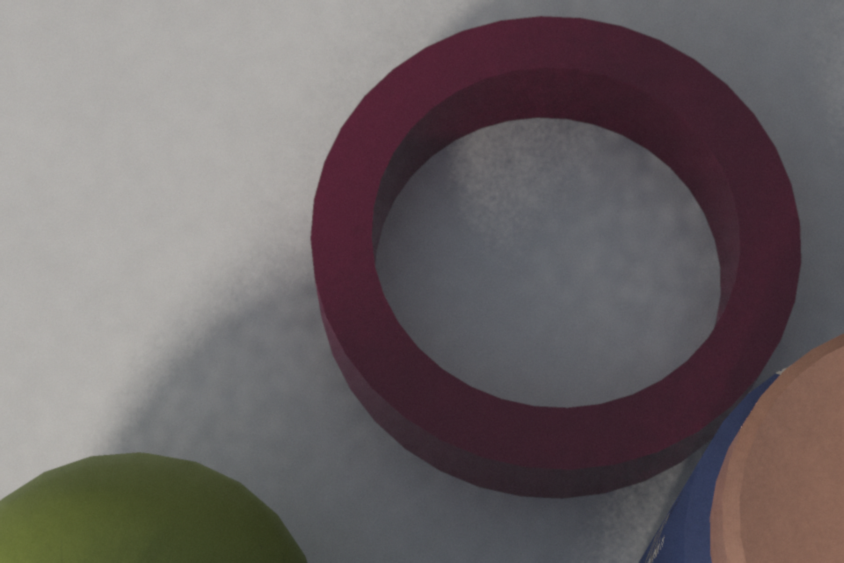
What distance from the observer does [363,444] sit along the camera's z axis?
349 mm

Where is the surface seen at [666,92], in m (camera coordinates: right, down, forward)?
(0.052, -0.040, 0.352)

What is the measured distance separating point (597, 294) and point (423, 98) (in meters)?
0.057

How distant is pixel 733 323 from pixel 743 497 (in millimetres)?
109

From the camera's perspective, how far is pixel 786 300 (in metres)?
0.335

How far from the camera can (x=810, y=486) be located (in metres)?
0.228

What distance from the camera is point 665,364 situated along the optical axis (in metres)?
0.355

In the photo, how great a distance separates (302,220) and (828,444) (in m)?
0.165

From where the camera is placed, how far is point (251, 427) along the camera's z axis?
1.150 ft

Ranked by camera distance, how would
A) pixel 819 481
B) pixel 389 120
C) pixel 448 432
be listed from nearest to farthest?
pixel 819 481 → pixel 448 432 → pixel 389 120

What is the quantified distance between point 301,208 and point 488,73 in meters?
0.052

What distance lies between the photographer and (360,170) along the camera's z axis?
0.346 metres

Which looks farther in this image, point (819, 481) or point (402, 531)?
point (402, 531)

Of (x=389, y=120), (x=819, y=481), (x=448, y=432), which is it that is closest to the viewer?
(x=819, y=481)

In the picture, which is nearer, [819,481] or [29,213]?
[819,481]

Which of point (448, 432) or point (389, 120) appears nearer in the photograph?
point (448, 432)

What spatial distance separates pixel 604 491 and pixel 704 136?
0.077 meters

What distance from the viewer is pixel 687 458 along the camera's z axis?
0.348 metres

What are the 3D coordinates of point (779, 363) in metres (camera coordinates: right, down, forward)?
(0.077, 0.018, 0.355)

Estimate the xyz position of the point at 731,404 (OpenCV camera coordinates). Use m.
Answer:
(0.061, 0.024, 0.327)

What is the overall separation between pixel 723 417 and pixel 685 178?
6.2 centimetres

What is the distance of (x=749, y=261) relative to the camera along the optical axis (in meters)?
0.338

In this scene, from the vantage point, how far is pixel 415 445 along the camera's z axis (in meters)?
0.341
